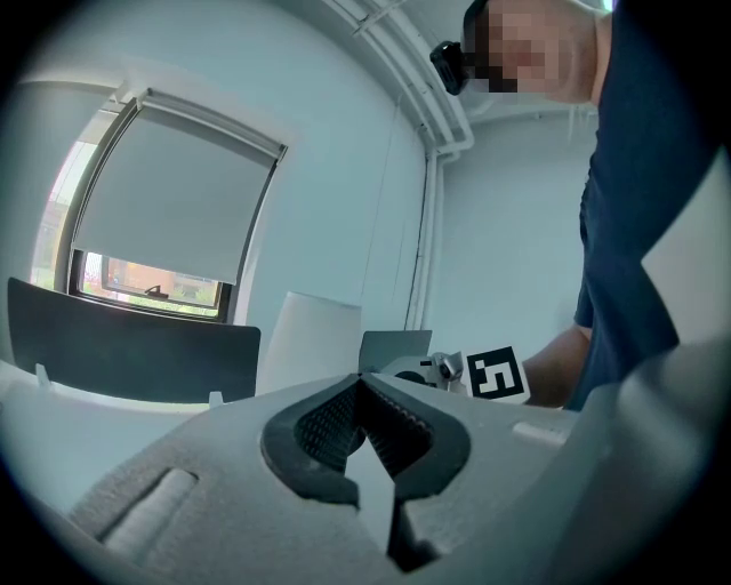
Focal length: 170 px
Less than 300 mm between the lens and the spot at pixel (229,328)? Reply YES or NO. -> NO
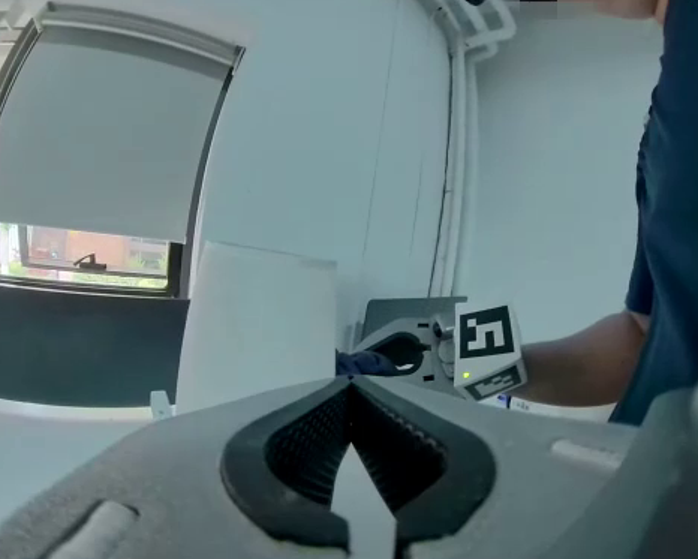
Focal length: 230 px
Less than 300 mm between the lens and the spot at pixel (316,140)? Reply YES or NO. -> NO
